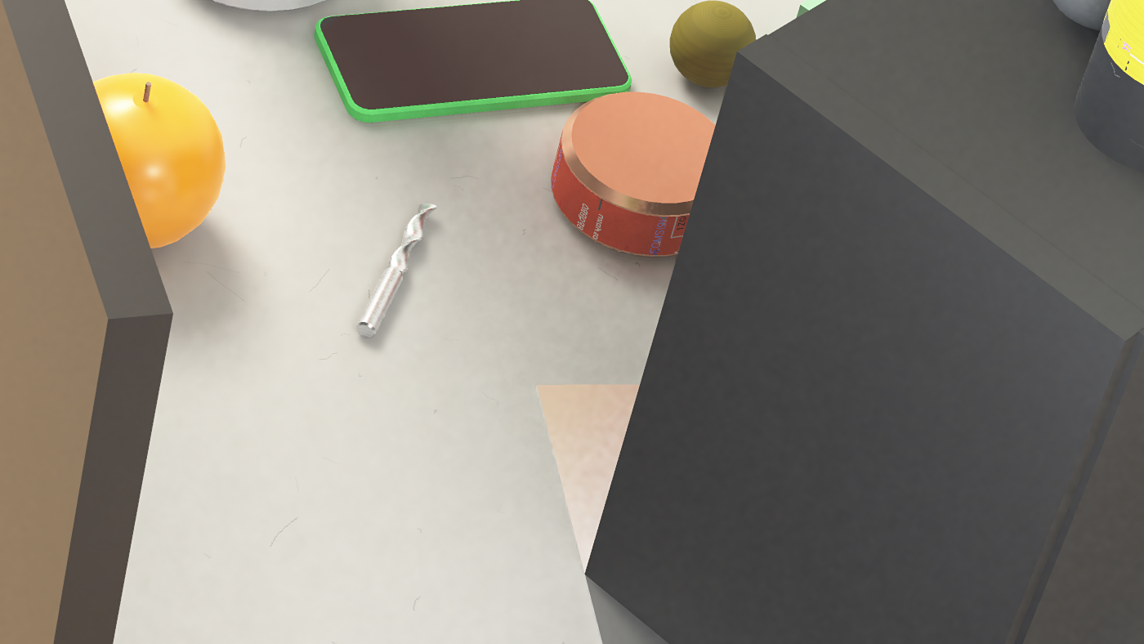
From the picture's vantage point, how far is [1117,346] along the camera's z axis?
5.316ft

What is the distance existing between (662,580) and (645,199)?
0.776 feet

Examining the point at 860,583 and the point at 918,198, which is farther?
the point at 860,583

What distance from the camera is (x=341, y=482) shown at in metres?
1.915

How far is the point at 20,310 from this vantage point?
139.0cm

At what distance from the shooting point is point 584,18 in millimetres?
2159

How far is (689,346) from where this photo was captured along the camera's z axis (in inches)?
70.38

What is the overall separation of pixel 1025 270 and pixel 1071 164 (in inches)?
2.63

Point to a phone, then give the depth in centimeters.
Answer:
[470,58], 212.1 centimeters

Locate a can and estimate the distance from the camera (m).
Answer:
(632, 170), 2.045 m

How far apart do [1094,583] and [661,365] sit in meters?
0.200

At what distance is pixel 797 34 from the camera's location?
170.7 centimetres

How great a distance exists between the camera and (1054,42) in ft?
5.690

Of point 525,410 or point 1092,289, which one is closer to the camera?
point 1092,289

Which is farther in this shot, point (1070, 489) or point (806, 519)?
point (806, 519)

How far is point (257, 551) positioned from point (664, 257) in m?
0.287

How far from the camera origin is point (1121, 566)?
1.782m

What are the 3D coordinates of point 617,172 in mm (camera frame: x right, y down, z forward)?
(21, -70, 2042)

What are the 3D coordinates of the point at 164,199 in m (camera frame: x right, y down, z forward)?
(-0.182, -0.055, 1.948)
